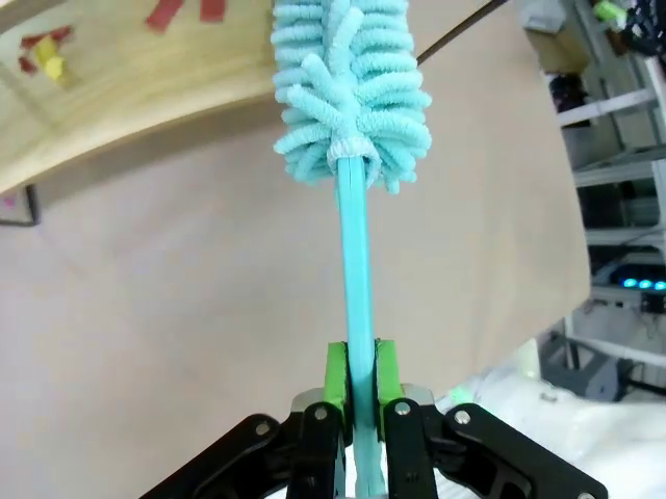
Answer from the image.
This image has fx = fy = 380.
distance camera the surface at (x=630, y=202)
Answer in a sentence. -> Its depth is about 1758 mm.
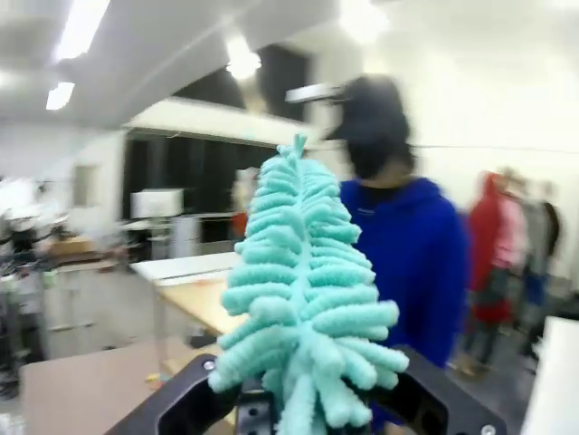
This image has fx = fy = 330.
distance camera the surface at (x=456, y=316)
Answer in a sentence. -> Its depth is about 628 mm.
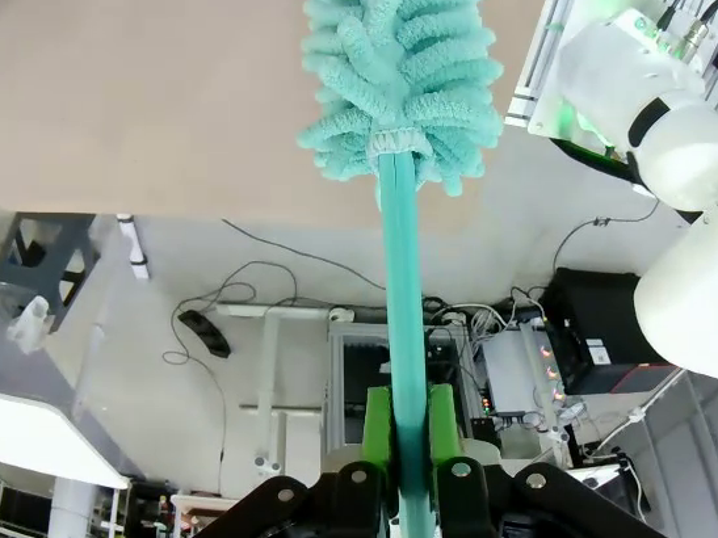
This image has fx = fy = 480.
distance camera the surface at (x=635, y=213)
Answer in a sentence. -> Its depth is about 1606 mm.
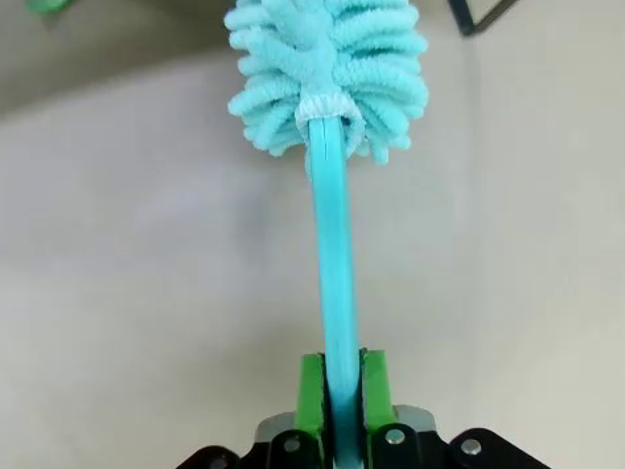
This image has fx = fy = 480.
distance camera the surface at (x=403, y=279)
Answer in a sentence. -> Its depth is about 269 mm.
